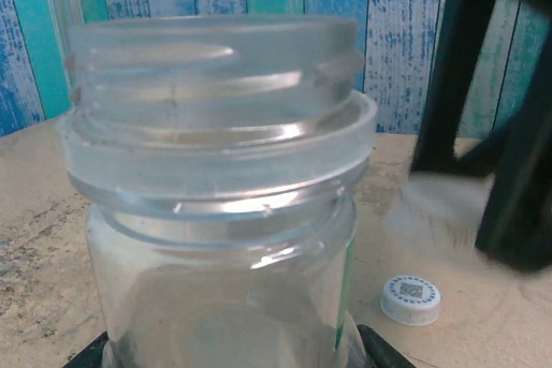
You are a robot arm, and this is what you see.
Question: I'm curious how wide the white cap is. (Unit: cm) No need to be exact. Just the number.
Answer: 3

